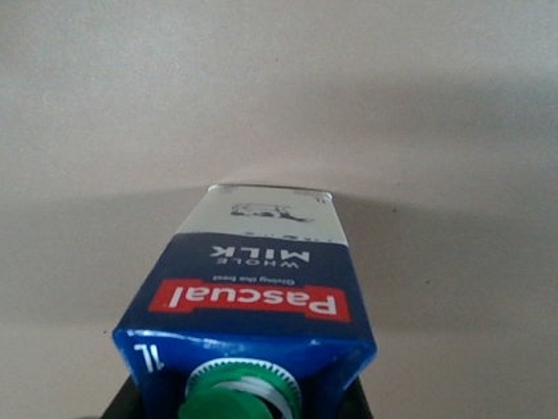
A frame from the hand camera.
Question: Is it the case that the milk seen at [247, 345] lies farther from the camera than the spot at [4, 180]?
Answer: No.

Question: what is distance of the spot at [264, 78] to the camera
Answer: About 30.0 centimetres.

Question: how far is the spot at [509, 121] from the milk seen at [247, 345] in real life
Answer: About 24.1 centimetres.

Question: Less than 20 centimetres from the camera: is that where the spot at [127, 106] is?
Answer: No.

